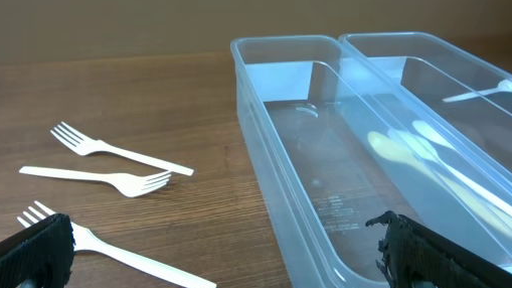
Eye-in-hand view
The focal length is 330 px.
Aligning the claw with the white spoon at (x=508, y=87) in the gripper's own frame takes 27.6 cm right and 4.5 cm down.
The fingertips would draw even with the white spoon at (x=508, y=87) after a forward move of 23.1 cm.
